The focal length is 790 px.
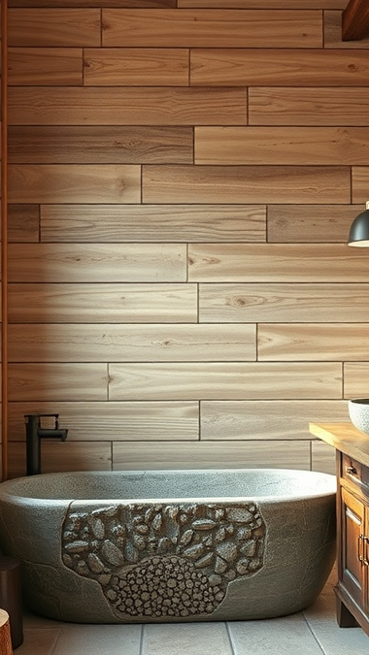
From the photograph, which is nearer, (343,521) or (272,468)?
(343,521)

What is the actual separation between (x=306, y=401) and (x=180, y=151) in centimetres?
135

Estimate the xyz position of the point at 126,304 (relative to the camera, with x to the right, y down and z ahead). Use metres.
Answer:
(-0.28, -0.11, 3.82)

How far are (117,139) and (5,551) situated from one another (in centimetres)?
199

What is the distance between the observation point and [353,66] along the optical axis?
12.8 ft

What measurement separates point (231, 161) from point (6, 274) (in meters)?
1.21

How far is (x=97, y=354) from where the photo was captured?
380 centimetres

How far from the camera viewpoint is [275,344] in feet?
12.6

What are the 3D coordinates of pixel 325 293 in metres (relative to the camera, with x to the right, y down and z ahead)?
(0.69, -0.16, 3.85)

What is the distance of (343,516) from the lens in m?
2.89

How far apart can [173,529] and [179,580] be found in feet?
0.67

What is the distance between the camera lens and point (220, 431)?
3782mm

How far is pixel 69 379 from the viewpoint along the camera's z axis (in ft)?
12.5

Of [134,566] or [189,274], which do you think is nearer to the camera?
[134,566]

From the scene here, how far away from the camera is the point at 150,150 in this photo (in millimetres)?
3848

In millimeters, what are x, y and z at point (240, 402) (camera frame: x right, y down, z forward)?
(271, 363, 3800)

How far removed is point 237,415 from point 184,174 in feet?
3.91

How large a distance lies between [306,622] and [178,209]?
77.9 inches

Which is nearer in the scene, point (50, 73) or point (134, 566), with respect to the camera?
point (134, 566)

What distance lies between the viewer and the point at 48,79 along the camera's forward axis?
3.87m

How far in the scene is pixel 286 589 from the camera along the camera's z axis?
2.98 meters
